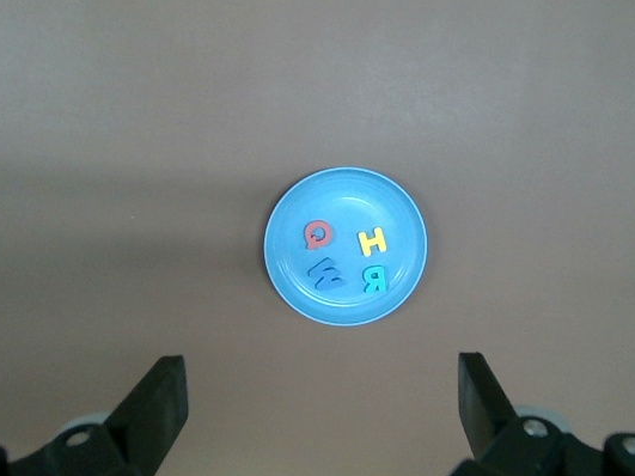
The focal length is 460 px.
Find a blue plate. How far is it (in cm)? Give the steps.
Location: (345, 240)
Endpoints: (264, 246), (426, 246)
Size in the image = 426 - 264 = 162 px
Actual size ≈ 19.5 cm
Distance from the camera = focal length * actual size / size in the image = 460 * 19.5 / 162 = 55.4 cm
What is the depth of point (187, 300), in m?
0.578
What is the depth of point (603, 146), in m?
0.581
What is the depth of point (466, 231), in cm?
58.6
